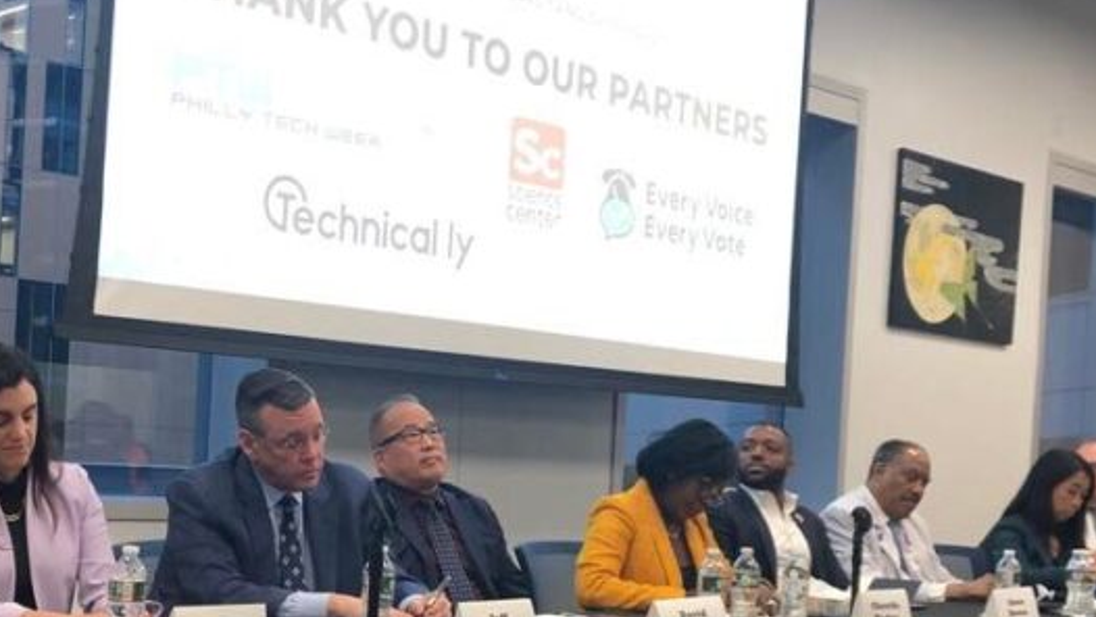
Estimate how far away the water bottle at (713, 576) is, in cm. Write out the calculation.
Opposite edges: (715, 544), (707, 596)
True size across the view: about 11.3 cm
Apparent size = sqrt((715 - 707)^2 + (596 - 544)^2) = 53 px
Focal length: about 1520 px
Distance from the camera = focal length * true size / apparent size = 1520 * 11.3 / 53 = 324.1 cm
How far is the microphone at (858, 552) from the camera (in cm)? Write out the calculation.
Opposite edges: (859, 506), (855, 598)
True size across the view: about 25.6 cm
Apparent size = sqrt((859 - 855)^2 + (598 - 506)^2) = 92 px
Distance from the camera = focal length * true size / apparent size = 1520 * 25.6 / 92 = 423.0 cm
